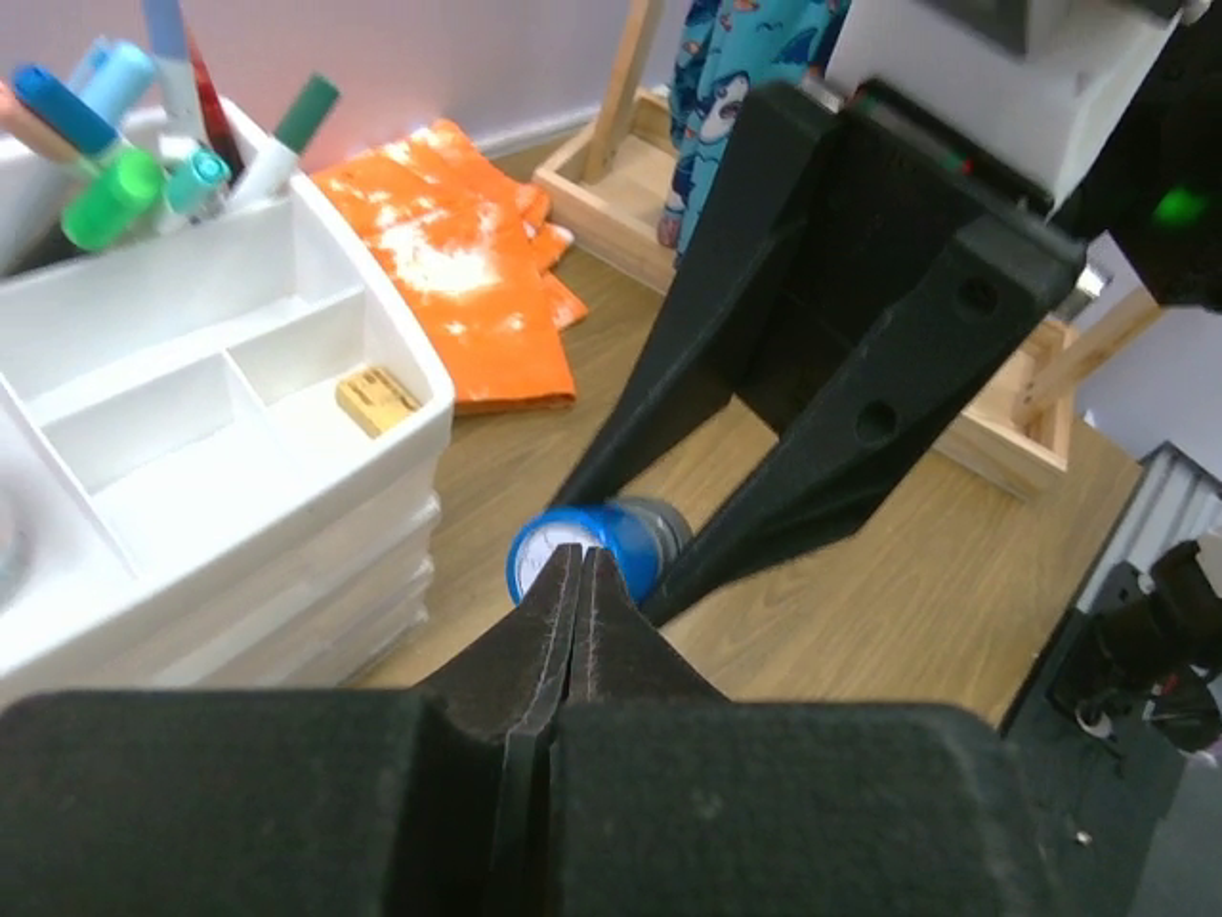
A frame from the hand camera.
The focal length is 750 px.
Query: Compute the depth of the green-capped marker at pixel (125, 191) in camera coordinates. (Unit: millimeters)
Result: about 249 mm
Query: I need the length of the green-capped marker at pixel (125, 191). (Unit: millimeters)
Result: about 41 mm
